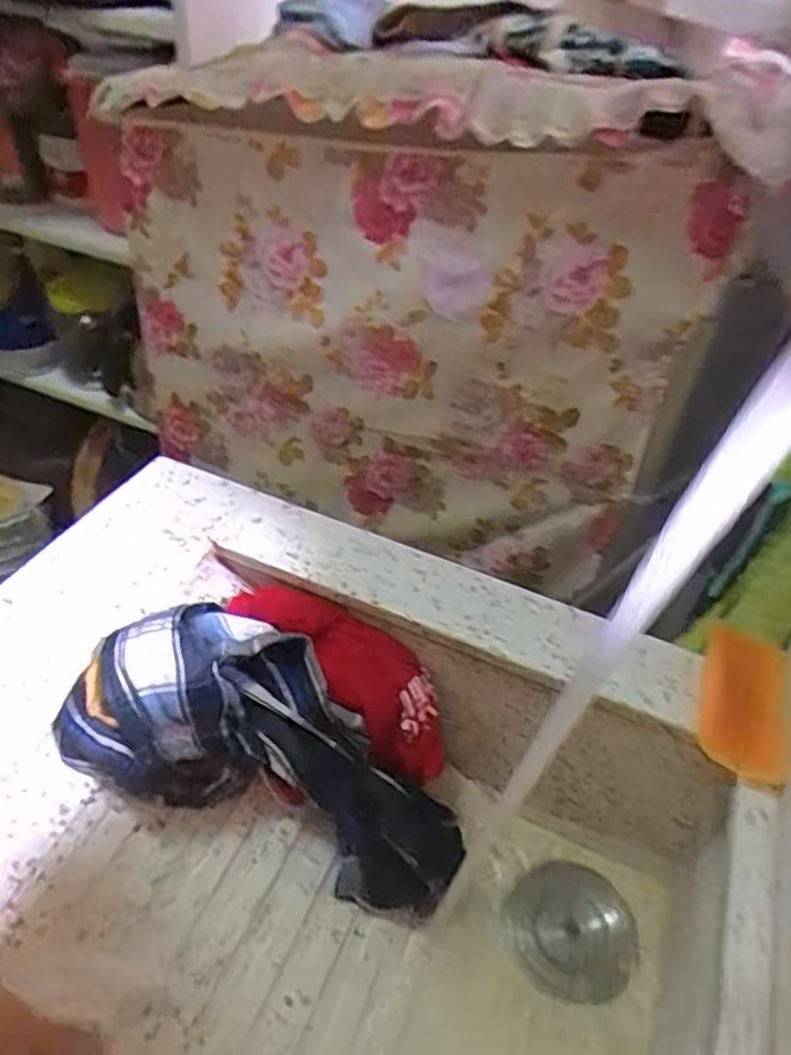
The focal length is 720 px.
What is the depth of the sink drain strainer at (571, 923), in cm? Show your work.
Endpoints: (570, 860), (570, 1002)
Actual size ≈ 11.5 cm
Size in the image = 1002 - 860 = 142 px
Distance from the camera = focal length * actual size / size in the image = 720 * 11.5 / 142 = 58.3 cm
